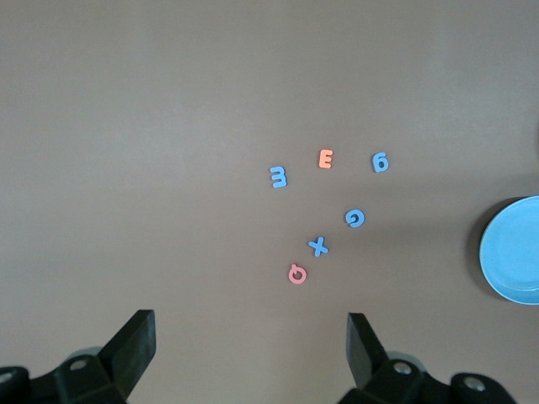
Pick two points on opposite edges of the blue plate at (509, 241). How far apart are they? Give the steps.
Physical size ≈ 16.8 cm
Edges: (509, 205), (509, 299)
Apparent size = 299 − 205 = 94 px
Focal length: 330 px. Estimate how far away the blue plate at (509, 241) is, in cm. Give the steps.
Distance = focal length × physical size ÷ apparent size = 330 × 16.8 ÷ 94 = 59.0 cm
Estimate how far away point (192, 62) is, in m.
0.575
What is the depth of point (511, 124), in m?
0.563
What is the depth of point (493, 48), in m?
0.548
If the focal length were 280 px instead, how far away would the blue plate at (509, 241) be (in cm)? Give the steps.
Distance = focal length × physical size ÷ apparent size = 280 × 16.8 ÷ 94 = 50.0 cm
